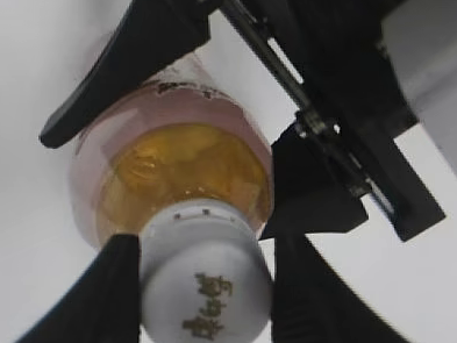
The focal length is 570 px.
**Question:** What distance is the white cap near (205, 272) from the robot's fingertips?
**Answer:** 0.013 metres

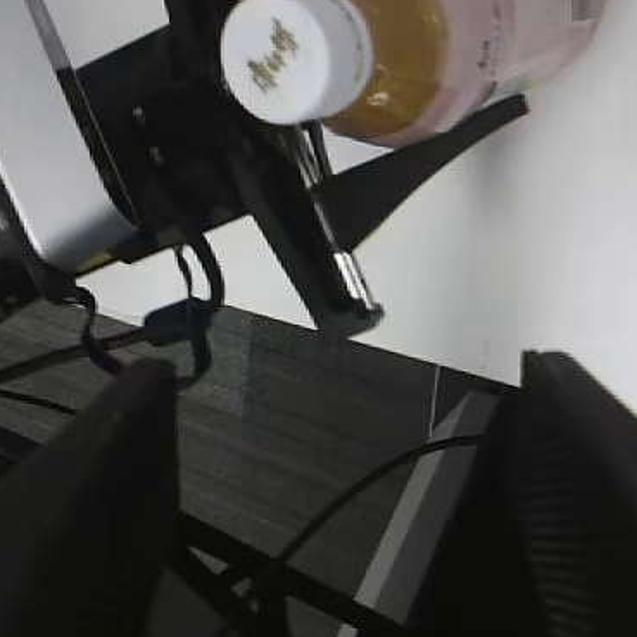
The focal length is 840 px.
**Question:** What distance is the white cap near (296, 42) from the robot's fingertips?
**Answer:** 0.091 metres

